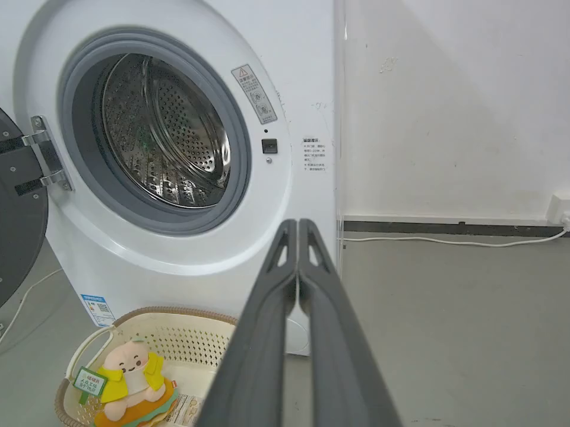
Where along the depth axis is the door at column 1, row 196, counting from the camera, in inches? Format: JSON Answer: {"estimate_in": 18.1}
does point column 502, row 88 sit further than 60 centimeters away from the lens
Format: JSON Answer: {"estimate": true}
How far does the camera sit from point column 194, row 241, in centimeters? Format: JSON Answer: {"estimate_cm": 54.7}
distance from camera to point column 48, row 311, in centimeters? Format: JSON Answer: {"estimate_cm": 86.0}
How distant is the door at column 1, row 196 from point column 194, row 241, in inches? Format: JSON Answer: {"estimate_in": 12.2}
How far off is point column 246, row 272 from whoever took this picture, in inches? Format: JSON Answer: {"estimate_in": 20.9}
